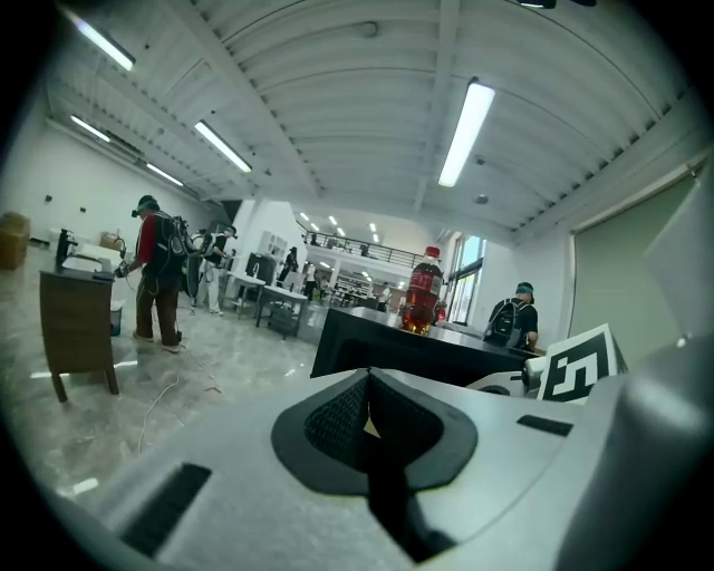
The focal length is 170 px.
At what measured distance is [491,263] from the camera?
3165 mm

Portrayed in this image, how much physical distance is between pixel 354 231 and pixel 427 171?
2.68 m

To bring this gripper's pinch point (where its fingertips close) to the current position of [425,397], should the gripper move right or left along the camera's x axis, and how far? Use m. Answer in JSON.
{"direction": "right", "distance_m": 0.022}

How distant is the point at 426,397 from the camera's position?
6.7cm

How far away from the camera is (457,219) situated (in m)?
2.61

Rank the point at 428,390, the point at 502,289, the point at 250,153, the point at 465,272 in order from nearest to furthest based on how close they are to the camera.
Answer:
the point at 428,390, the point at 250,153, the point at 502,289, the point at 465,272

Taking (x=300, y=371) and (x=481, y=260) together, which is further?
(x=481, y=260)

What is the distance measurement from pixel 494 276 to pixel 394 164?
297.4 cm

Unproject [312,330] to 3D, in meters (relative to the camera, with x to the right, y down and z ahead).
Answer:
(-0.900, 0.866, 3.057)

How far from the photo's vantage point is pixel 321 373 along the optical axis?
24.3 centimetres

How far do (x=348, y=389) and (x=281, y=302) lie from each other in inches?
136.04

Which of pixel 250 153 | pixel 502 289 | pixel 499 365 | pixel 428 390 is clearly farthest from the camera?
pixel 502 289

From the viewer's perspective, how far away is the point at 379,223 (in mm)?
4207

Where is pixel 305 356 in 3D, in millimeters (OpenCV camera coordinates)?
(-831, 1073, 2347)

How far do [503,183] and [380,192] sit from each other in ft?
6.28

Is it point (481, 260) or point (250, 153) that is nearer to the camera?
point (250, 153)

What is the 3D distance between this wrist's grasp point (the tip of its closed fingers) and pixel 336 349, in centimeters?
14.2

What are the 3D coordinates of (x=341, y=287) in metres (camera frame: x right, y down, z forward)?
(-0.472, 0.056, 4.233)

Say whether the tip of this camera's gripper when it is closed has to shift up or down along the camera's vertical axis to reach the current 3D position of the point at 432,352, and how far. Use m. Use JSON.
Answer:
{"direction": "down", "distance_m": 0.038}

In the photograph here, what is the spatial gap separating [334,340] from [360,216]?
4.37 m

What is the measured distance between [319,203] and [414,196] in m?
1.81

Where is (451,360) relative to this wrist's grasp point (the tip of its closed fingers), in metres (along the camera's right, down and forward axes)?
(0.114, 0.049, 0.090)

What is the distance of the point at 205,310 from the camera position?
253.7cm

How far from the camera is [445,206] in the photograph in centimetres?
259.0

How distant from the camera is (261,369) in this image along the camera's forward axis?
1638 millimetres

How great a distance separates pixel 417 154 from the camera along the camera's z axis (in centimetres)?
170.7

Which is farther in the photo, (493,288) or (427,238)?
(427,238)
